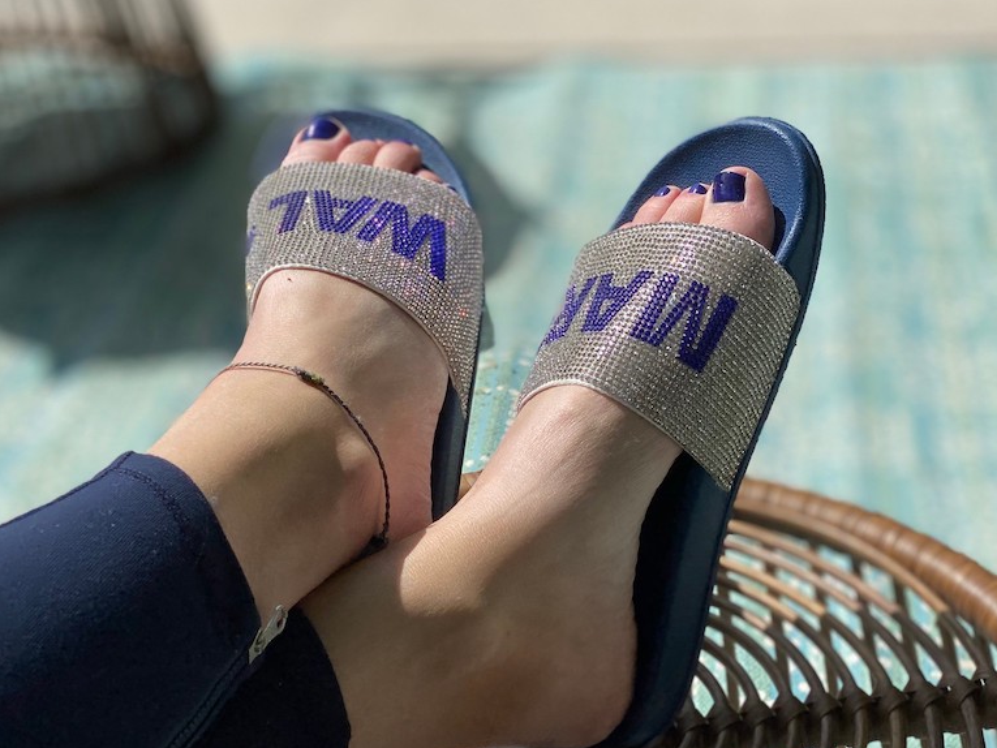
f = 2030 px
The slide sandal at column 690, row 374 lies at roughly 78.0 cm from the camera.
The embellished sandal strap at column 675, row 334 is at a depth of 78.3 cm.
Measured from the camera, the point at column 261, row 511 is 72.4 cm away.
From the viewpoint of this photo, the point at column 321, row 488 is 75.9 cm away.
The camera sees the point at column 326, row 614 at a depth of 73.7 cm.
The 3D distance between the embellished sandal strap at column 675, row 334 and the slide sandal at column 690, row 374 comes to 1.7 cm.
